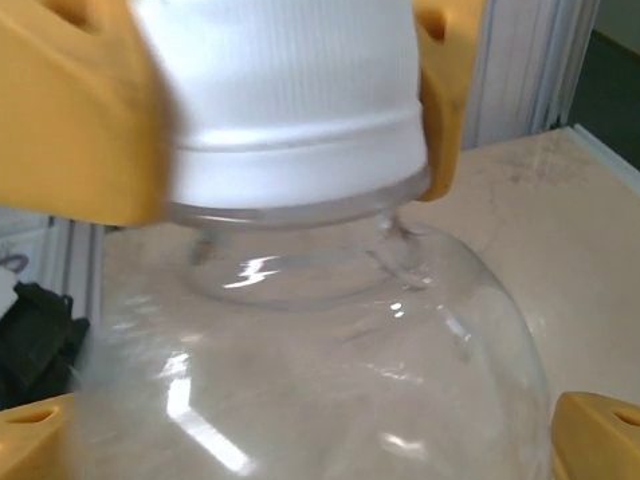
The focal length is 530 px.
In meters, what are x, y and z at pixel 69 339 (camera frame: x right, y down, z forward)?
(-0.265, 0.106, 0.563)

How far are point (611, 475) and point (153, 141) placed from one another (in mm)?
77

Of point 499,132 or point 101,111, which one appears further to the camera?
point 499,132

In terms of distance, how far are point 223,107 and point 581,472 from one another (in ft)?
0.261

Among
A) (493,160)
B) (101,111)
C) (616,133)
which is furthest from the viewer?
(616,133)

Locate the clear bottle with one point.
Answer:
(306,377)

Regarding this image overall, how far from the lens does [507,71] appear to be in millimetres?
807

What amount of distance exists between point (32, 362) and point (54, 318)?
4.1 centimetres

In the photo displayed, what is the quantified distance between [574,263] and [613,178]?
193 mm

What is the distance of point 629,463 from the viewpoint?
7.1 centimetres

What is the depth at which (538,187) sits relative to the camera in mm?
730

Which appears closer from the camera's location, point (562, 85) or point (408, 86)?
point (408, 86)

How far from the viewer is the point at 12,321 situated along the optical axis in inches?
17.13

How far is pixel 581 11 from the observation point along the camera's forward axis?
743 millimetres

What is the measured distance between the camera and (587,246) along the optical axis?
25.24 inches

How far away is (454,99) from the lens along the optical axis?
60 mm

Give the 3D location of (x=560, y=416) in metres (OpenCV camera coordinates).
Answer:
(0.042, 0.031, 0.092)

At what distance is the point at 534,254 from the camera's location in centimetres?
63.6
